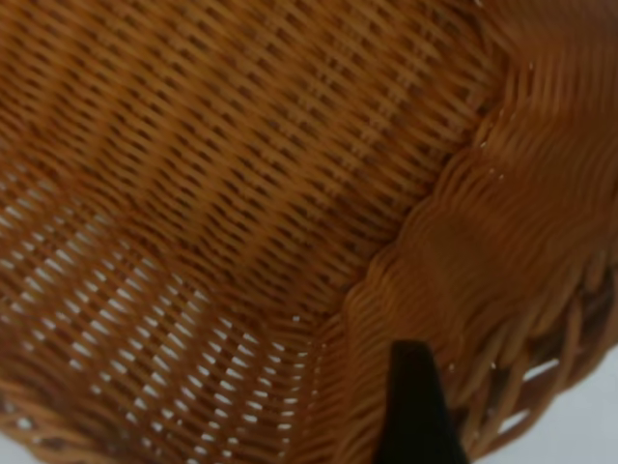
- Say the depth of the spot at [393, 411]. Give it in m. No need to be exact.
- It's 0.10 metres away.
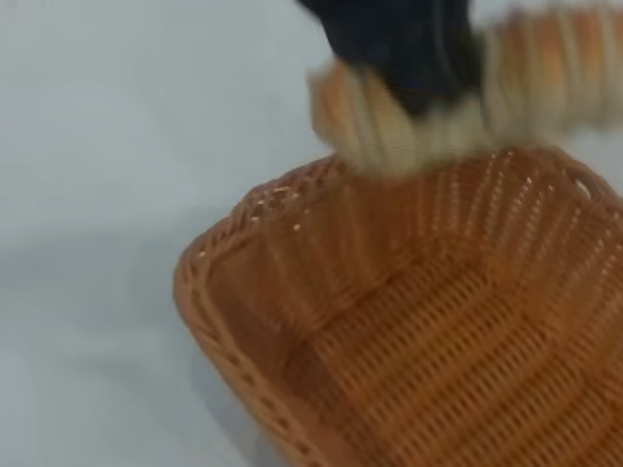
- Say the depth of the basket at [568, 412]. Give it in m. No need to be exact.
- It's 0.57 metres away.
